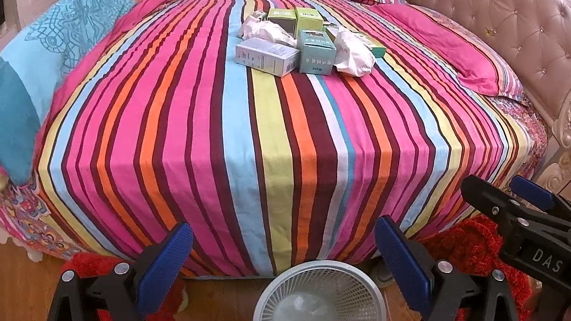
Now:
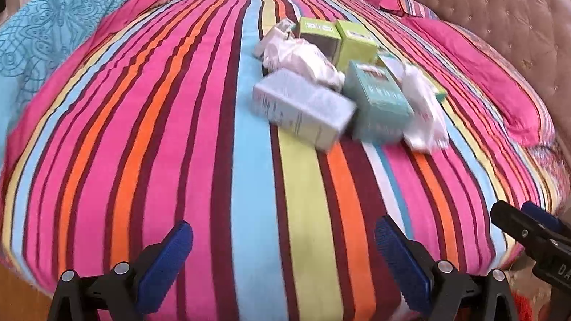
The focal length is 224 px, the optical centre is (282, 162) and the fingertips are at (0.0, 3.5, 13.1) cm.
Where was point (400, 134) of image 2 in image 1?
[330, 64]
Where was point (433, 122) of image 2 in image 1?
[351, 53]
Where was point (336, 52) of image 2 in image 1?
[294, 28]
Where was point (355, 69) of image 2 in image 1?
[301, 32]
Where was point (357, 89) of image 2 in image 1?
[300, 42]
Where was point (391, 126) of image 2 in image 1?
[323, 59]
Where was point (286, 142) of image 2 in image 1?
[256, 74]
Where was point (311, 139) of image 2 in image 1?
[271, 69]
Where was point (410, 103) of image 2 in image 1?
[335, 45]
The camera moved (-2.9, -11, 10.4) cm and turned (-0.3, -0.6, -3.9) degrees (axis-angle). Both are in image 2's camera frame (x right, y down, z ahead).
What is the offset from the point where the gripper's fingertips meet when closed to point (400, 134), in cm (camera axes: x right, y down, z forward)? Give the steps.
Same point in image 1: (330, 64)
Lens distortion: too large to triangulate
Depth: about 18.7 cm
Right of the camera: about 10.9 cm
Down from the camera: about -2.6 cm
Offset = (right, down, depth) - fingertips = (10.9, -2.6, 18.7) - (0.0, 3.5, 13.1) = (10.9, -6.1, 5.6) cm
Between the fingers? no
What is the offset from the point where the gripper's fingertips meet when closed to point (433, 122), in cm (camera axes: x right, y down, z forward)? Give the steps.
Same point in image 1: (351, 53)
Lens distortion: too large to triangulate
Depth: about 16.8 cm
Right of the camera: about 13.7 cm
Down from the camera: about -3.6 cm
Offset = (right, down, depth) - fingertips = (13.7, -3.6, 16.8) - (0.0, 3.5, 13.1) = (13.7, -7.1, 3.7) cm
Between the fingers? no
